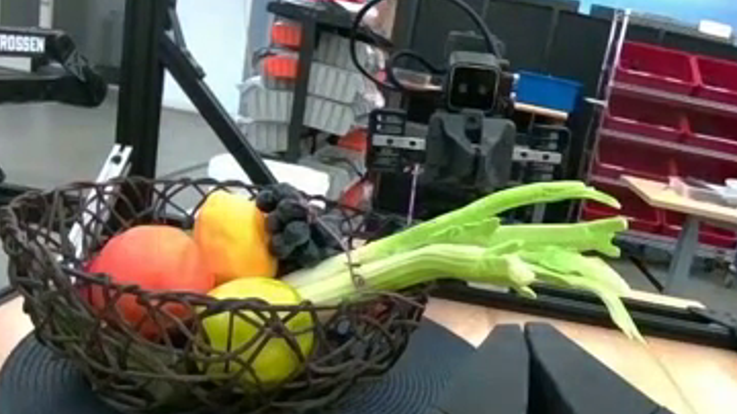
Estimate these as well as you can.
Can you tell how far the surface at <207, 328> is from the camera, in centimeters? 39 cm
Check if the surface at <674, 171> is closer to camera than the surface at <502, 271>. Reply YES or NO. NO
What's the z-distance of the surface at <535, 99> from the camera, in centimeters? 433 cm
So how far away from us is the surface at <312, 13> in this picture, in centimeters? 266 cm
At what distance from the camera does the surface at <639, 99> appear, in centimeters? 422 cm
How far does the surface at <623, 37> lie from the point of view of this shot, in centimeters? 427 cm
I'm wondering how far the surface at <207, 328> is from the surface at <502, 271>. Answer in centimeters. 17 cm
